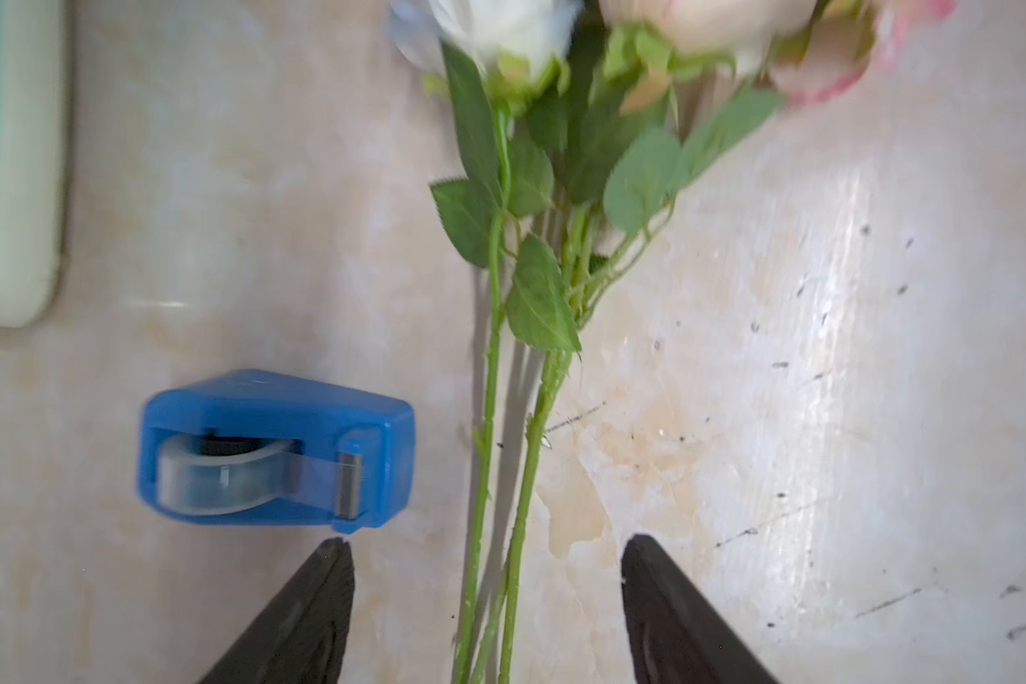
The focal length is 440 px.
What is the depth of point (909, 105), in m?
0.18
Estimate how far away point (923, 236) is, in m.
0.18
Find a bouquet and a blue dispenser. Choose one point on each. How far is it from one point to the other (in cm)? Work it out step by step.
Bouquet: pixel (609, 57), depth ~ 15.7 cm
Blue dispenser: pixel (261, 448), depth ~ 19.0 cm
Offset in the image plane ~ 19.7 cm
Depth offset = 19.0 - 15.7 = 3.3 cm
Distance = sqrt(offset in the image plane**2 + depth offset**2) = sqrt(19.7**2 + 3.3**2) = 20.0 cm
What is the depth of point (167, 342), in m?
0.26
